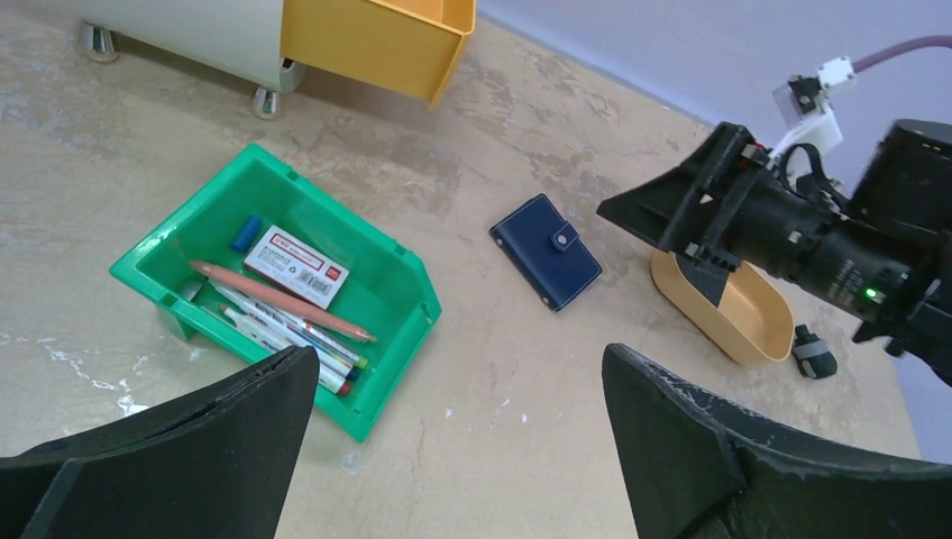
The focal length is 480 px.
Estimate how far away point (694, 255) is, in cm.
36.1
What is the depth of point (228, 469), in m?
0.10
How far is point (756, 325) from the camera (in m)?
0.59
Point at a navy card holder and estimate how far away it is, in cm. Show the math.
Pixel: (537, 238)
Edges: (515, 211), (581, 292)
Size in the image = sqrt((581 - 515)^2 + (292 - 211)^2) = 104 px
True size: about 10.3 cm
Distance = focal length * true size / size in the image = 480 * 10.3 / 104 = 47.5 cm
